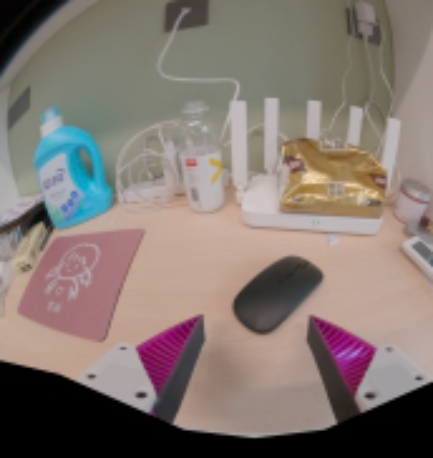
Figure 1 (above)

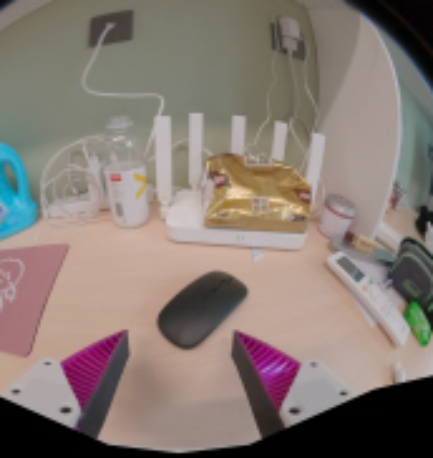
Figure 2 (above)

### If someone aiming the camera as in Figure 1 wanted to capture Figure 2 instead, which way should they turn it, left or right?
right

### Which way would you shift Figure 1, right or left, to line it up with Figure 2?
left

